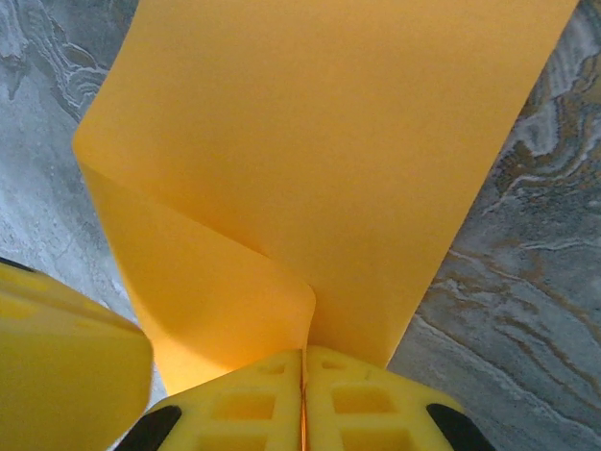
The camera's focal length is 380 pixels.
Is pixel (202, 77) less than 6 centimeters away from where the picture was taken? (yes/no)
no
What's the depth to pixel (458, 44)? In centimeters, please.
approx. 6.9 centimeters
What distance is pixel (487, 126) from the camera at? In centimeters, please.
approx. 6.9 centimeters
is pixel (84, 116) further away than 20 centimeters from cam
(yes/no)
no
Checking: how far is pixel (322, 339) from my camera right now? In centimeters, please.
approx. 9.1 centimeters
